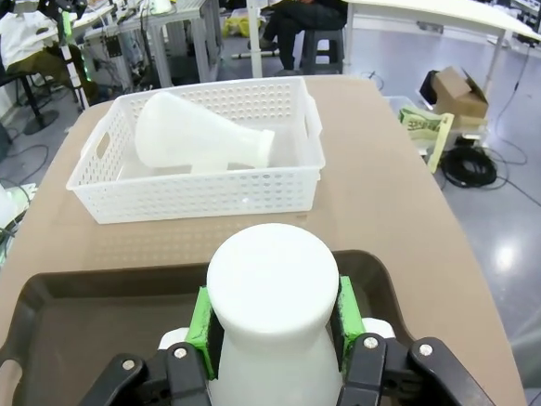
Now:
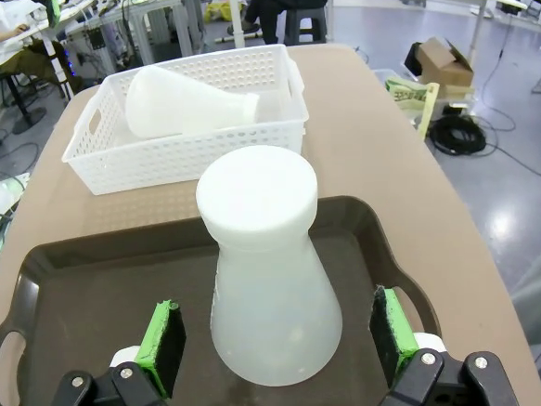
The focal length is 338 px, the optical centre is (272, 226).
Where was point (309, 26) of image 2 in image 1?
[326, 48]
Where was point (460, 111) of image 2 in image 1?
[473, 142]
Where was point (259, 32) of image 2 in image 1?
[276, 51]
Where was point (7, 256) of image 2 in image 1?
[7, 277]
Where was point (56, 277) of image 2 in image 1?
[55, 306]
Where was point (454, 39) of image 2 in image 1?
[470, 69]
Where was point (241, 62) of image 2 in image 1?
[258, 93]
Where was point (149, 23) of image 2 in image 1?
[167, 34]
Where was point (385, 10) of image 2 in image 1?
[402, 35]
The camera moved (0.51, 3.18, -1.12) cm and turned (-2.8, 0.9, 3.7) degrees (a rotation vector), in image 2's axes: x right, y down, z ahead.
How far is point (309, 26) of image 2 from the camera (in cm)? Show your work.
Match in image 1: (326, 48)
Lens distortion: too large to triangulate
Depth ≈ 245.4 cm
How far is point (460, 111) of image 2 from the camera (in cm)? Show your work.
Match in image 1: (473, 142)
Lens distortion: too large to triangulate
Depth ≈ 176.2 cm
